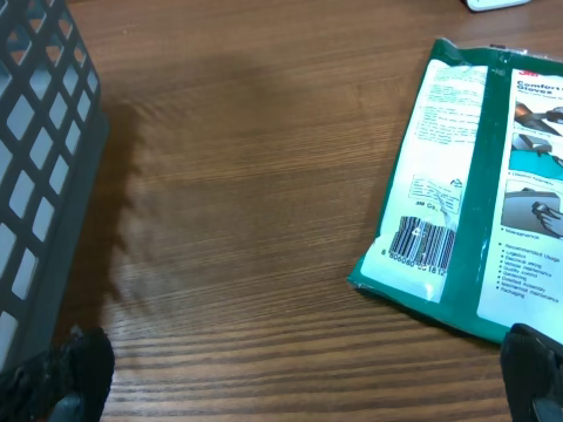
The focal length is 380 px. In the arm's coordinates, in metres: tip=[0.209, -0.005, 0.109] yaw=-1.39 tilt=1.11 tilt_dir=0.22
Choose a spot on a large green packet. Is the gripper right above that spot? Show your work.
Large green packet: at (485, 257)
Where the gripper would land: below the image
Gap right in the image: about 0.097 m
Gap up in the image: about 0.085 m
Image right, in the arm's axes = (cos(yaw), sin(yaw)) = (cos(-1.39), sin(-1.39)) = (0.180, -0.984)
Image up, in the arm's axes = (-sin(yaw), cos(yaw)) = (0.984, 0.180)
Move = gap right * image right + gap up * image up = 0.097 * (0.180, -0.984) + 0.085 * (0.984, 0.180) = (0.101, -0.080) m
Target = tip + move = (0.209, -0.005) + (0.101, -0.080) = (0.310, -0.085) m
Length of the move = sqrt(0.101^2 + (-0.080)^2) = 0.129 m
Lined up (within 0.02 m)? 0.129 >= 0.02, so no
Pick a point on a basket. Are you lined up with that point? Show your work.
Basket: at (20, 123)
Where the gripper would land: below the image
Gap right in the image: about -0.163 m
Gap up in the image: about 0.136 m
Image right, in the arm's axes = (cos(yaw), sin(yaw)) = (cos(-1.39), sin(-1.39)) = (0.180, -0.984)
Image up, in the arm's axes = (-sin(yaw), cos(yaw)) = (0.984, 0.180)
Move = gap right * image right + gap up * image up = -0.163 * (0.180, -0.984) + 0.136 * (0.984, 0.180) = (0.104, 0.185) m
Target = tip + move = (0.209, -0.005) + (0.104, 0.185) = (0.313, 0.180) m
Length of the move = sqrt(0.104^2 + 0.185^2) = 0.212 m
Lined up (within 0.02 m)? 0.212 >= 0.02, so no
